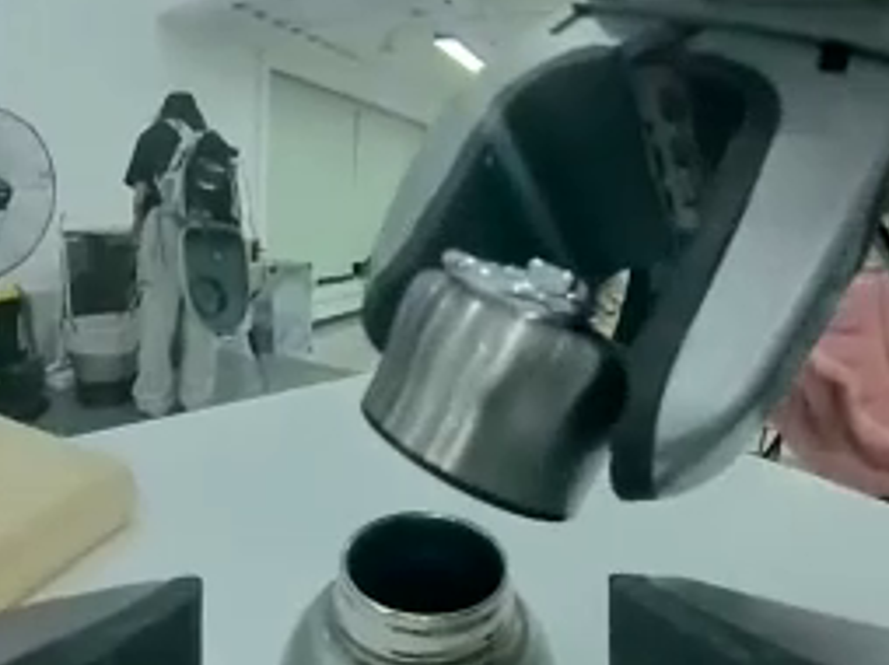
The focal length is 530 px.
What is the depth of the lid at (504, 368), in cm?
10.0
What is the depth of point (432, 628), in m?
0.088
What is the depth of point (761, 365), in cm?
8.1
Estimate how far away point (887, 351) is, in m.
1.537
